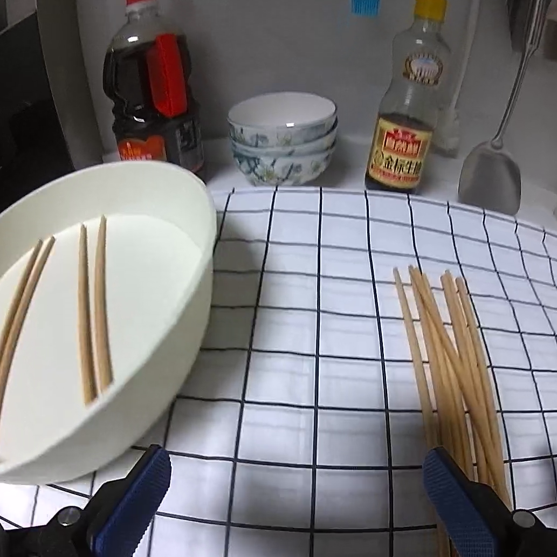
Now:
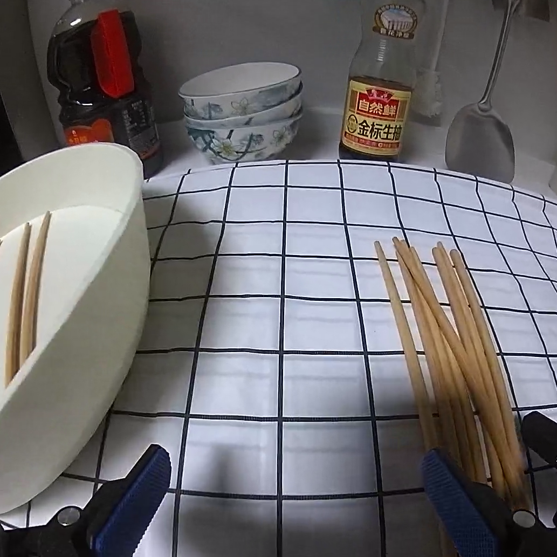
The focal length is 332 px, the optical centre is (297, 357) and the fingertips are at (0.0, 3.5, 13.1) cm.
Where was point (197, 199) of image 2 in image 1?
[243, 218]
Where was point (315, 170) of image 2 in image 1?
[345, 199]
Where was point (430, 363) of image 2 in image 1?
[432, 371]
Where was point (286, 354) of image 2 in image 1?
[321, 357]
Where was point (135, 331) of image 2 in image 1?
[203, 333]
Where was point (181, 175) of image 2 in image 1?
[227, 194]
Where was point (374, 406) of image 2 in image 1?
[388, 404]
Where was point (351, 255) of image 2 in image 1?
[373, 278]
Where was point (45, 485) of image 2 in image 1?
[113, 456]
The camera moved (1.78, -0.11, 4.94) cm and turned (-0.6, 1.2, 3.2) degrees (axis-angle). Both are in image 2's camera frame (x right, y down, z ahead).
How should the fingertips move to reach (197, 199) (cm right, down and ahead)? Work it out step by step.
In image 1: (243, 218)
Lens distortion: too large to triangulate
Depth by eye ≈ 24.7 cm
Right of the camera ≈ -8.4 cm
Down from the camera ≈ -13.3 cm
Offset = (right, down, depth) - fingertips = (-8.4, -13.3, 24.7) - (0.0, 3.5, 13.1) = (-8.4, -16.8, 11.6) cm
Between the fingers? no
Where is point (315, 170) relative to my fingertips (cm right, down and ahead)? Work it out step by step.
In image 1: (345, 199)
Lens distortion: too large to triangulate
Depth by eye ≈ 25.7 cm
Right of the camera ≈ 1.6 cm
Down from the camera ≈ -16.4 cm
Offset = (right, down, depth) - fingertips = (1.6, -16.4, 25.7) - (0.0, 3.5, 13.1) = (1.6, -19.9, 12.6) cm
Between the fingers? no
